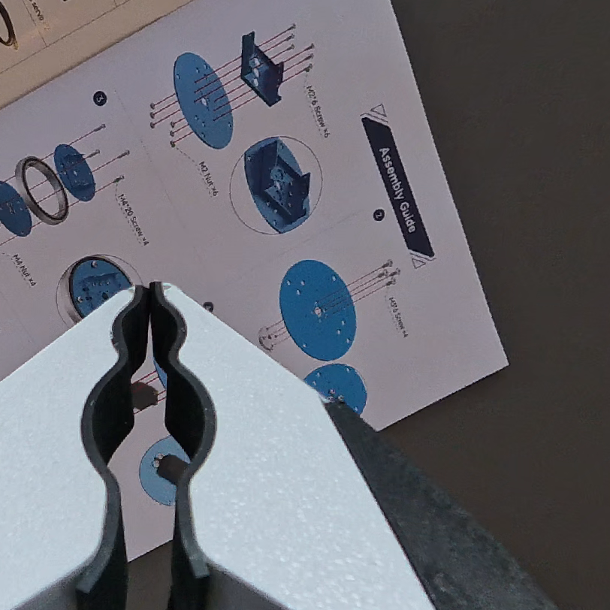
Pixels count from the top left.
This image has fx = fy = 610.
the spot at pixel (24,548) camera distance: 6.5 centimeters
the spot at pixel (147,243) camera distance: 24.7 centimeters
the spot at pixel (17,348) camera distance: 23.8 centimeters
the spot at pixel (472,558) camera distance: 7.7 centimeters
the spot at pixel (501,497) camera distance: 34.7 centimeters
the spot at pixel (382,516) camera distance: 8.0 centimeters
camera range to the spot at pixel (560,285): 32.2 centimeters
